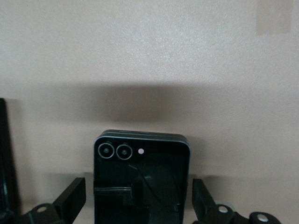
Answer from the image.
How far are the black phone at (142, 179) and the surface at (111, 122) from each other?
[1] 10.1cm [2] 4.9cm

[2]

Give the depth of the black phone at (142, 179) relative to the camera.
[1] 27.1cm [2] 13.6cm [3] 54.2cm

[2]

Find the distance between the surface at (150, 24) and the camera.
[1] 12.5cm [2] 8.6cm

[1]

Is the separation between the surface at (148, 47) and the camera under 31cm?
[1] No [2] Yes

[2]

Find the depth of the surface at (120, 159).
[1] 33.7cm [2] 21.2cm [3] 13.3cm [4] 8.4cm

[3]

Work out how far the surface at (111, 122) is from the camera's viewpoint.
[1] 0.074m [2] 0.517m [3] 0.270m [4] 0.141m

[4]

